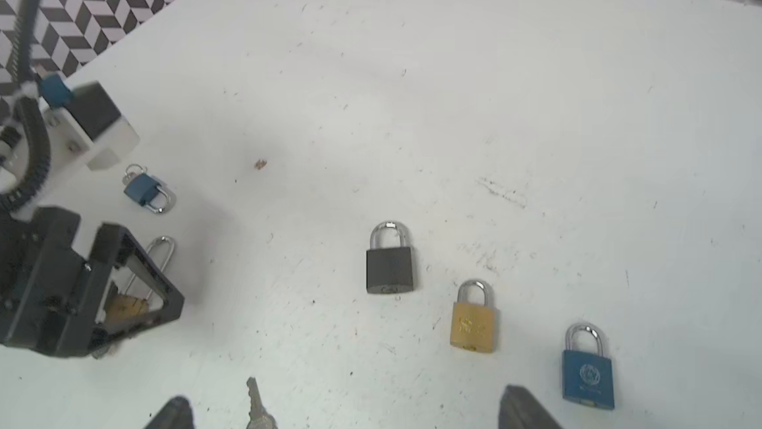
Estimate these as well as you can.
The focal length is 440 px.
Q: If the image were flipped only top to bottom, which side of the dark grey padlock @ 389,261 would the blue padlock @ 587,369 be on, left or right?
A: right
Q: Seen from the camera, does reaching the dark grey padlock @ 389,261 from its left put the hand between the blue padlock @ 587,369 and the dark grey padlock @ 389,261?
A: no
